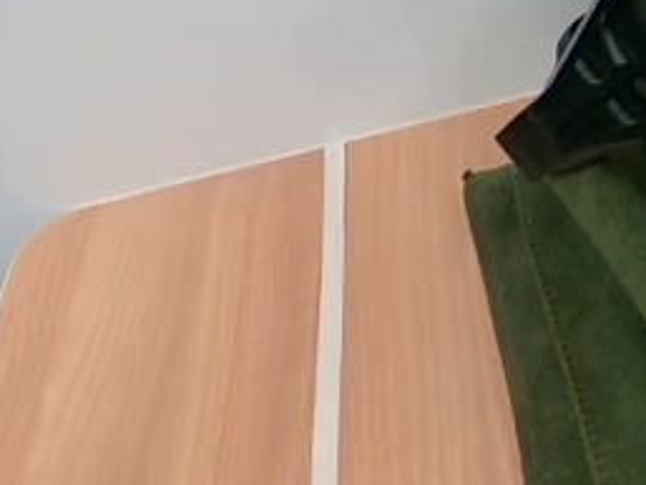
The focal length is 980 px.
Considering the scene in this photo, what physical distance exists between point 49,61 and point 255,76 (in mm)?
117

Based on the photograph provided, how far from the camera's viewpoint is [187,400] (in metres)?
0.484

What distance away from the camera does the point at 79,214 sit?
2.044 feet

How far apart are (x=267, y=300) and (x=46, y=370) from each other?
13.3 cm

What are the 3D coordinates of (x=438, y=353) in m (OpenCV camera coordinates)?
(0.052, 0.051, 0.457)

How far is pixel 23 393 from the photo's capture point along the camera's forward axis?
52.4 centimetres

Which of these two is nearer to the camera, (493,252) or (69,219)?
(493,252)

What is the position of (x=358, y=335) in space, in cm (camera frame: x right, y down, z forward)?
(1.6, 4.5, 48.0)

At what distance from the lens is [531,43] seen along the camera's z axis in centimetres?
54.0

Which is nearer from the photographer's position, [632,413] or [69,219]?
[632,413]

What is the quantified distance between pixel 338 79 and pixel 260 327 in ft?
0.491

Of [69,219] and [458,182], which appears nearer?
[458,182]

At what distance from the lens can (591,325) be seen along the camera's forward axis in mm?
436

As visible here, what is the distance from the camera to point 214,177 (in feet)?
1.979

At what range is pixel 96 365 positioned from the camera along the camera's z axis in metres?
0.521

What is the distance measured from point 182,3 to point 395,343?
211mm

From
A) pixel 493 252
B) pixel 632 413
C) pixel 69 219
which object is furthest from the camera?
pixel 69 219

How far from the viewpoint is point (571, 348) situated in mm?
432

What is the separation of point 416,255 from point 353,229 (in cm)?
4.3

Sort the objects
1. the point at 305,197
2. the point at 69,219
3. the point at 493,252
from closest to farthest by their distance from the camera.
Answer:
the point at 493,252 < the point at 305,197 < the point at 69,219

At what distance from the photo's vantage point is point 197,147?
0.593 metres

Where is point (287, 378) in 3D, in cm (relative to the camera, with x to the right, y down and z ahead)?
(-1.7, 6.6, 47.3)

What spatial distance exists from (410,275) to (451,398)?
8.0 centimetres
